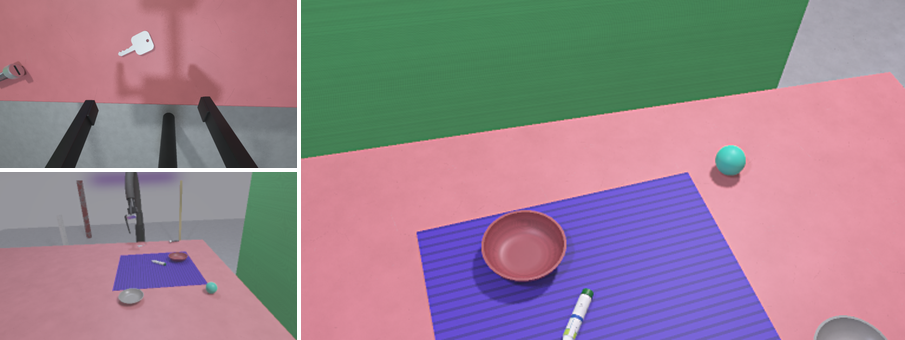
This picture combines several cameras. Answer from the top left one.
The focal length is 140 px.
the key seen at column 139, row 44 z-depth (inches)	7
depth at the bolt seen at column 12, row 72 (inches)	8
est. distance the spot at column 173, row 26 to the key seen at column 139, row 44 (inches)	2
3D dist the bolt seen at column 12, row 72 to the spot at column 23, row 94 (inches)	2
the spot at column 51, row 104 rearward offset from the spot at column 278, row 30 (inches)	41
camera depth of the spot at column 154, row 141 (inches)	45
